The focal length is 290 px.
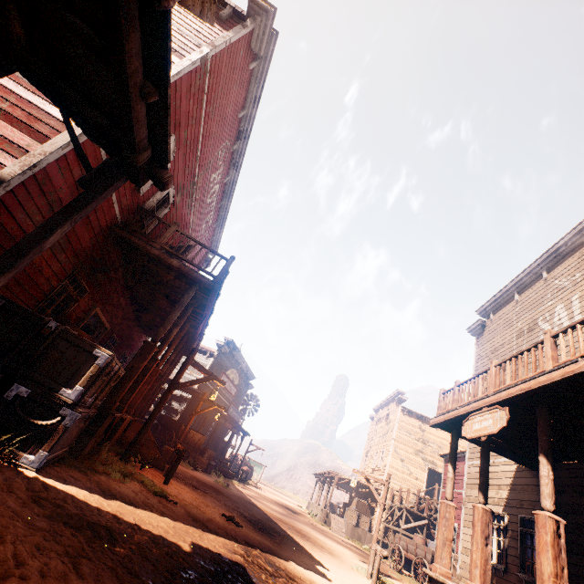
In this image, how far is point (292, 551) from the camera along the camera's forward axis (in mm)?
7512

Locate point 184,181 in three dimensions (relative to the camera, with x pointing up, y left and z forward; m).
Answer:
(4.00, 3.87, 10.55)

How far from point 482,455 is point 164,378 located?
12.8 meters

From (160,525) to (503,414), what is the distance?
23.1 ft

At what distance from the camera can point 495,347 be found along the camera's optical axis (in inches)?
544

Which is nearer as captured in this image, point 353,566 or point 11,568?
point 11,568

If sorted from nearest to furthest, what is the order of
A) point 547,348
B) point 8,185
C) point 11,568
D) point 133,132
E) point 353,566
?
point 11,568, point 133,132, point 8,185, point 547,348, point 353,566

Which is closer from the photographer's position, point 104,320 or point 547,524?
point 547,524

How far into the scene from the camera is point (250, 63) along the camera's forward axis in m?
10.1

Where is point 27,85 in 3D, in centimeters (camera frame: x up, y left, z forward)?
(372, 475, 525)

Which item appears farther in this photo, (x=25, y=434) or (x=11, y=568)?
(x=25, y=434)

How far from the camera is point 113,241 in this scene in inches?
329

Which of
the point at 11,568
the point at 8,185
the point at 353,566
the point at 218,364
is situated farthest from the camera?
the point at 218,364

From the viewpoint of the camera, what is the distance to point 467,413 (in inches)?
310

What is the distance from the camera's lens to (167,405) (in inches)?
844

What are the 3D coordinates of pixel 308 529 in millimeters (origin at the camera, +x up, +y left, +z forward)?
(-11963, -850, 14695)

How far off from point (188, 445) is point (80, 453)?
37.1 ft

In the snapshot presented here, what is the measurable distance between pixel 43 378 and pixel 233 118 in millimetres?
10871

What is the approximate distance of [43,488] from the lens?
3.70 metres

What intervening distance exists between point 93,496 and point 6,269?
361 cm

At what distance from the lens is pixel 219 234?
65.8ft

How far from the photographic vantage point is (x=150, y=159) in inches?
145

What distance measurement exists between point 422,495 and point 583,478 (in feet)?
66.6
